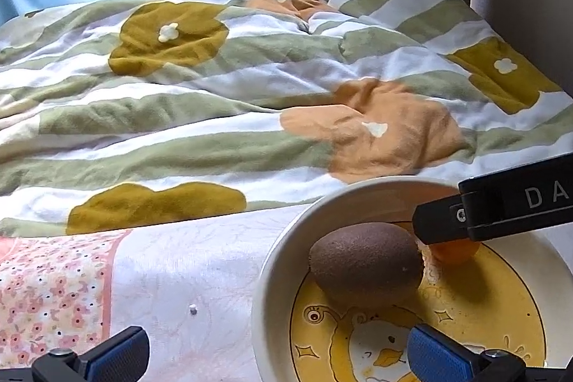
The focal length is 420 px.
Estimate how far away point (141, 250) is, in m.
0.285
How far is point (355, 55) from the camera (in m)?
0.711
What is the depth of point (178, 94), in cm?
67.3
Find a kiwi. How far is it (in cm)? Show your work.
Location: (365, 267)
Endpoints: (313, 277), (422, 255)
Size in pixels = sqrt((422 - 313)**2 + (277 - 255)**2) = 111 px
Real size ~ 6.4 cm
Depth = focal length * real size / size in pixels = 420 * 6.4 / 111 = 24.2 cm
